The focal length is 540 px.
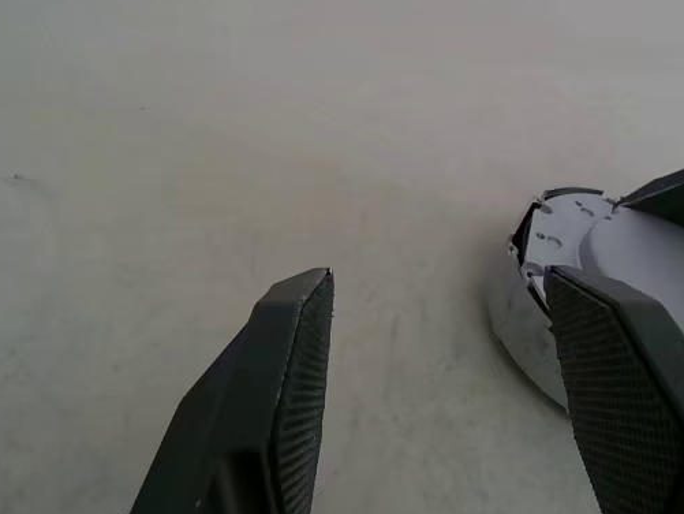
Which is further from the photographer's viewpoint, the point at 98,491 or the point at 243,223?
the point at 243,223

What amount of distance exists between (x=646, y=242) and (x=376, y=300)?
3.75 inches

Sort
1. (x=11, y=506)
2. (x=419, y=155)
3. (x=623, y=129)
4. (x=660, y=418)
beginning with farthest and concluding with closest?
(x=623, y=129) → (x=419, y=155) → (x=11, y=506) → (x=660, y=418)

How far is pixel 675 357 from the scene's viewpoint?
0.07 meters

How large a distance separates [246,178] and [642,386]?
172 mm

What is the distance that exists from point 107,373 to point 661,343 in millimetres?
134

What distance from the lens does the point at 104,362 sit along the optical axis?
151mm

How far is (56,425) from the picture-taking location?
5.42 inches

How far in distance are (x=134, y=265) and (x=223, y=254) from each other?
2.8cm

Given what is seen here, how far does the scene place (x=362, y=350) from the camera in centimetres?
16.9

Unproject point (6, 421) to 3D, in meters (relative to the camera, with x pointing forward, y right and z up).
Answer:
(0.136, -0.082, -0.040)

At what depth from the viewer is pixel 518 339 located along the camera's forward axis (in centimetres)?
16.6

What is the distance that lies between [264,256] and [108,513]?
8.9cm

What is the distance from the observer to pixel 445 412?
0.523 ft

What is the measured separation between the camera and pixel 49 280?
16.6 cm

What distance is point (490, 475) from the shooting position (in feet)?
0.49

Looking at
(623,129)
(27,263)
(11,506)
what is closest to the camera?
(11,506)

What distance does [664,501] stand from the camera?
0.201ft

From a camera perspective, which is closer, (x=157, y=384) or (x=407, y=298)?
(x=157, y=384)

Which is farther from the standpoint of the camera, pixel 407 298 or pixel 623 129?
pixel 623 129

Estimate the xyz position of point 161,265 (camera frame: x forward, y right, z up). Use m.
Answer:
(0.176, -0.058, -0.003)

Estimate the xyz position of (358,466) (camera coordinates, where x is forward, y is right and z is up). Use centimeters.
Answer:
(14.4, 0.5, -5.6)

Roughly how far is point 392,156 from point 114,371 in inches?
5.73
